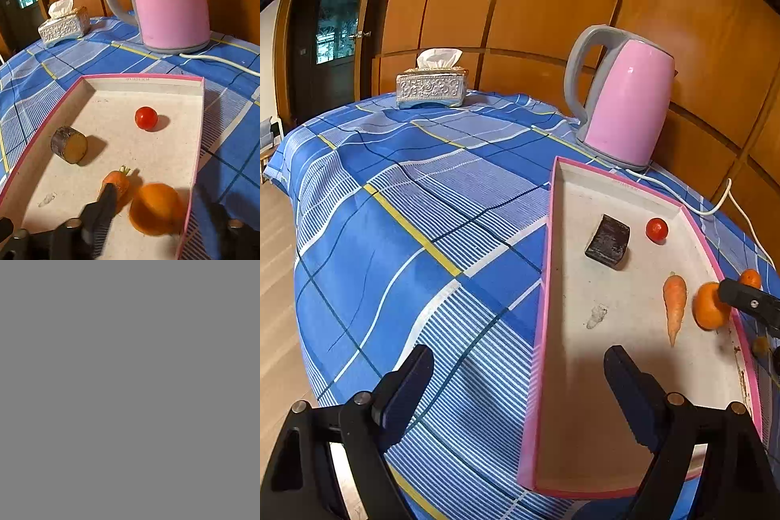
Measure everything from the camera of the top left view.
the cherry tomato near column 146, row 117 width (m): 0.03
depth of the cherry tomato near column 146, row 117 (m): 0.20
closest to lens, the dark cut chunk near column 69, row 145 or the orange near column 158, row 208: orange
